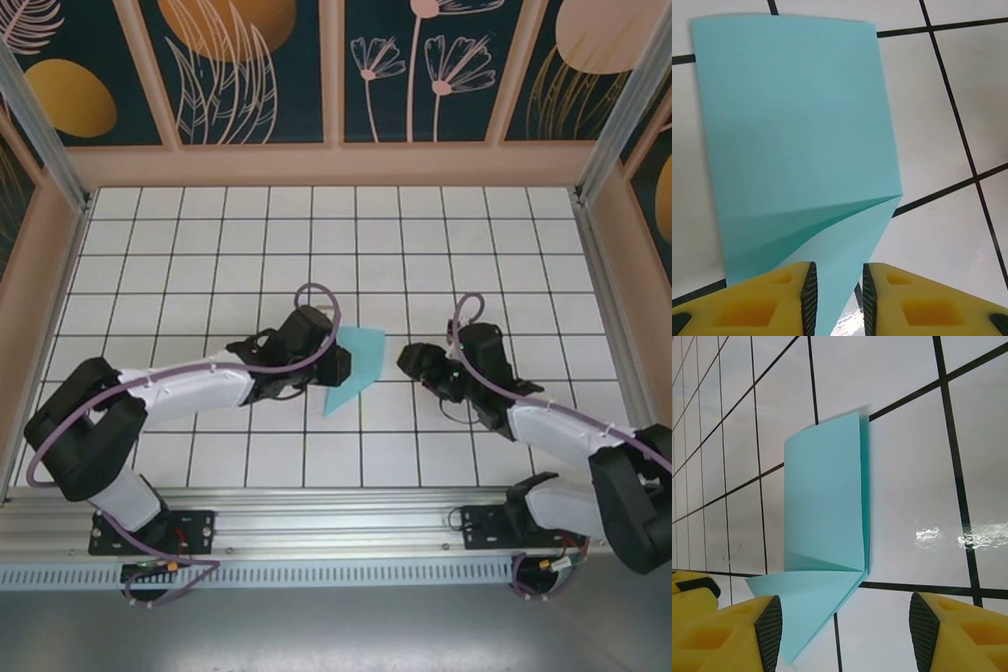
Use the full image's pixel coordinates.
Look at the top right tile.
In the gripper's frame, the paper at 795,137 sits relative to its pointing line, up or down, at 0.007 m up.
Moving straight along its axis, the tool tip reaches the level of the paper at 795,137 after 0.084 m.
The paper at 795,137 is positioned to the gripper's left.
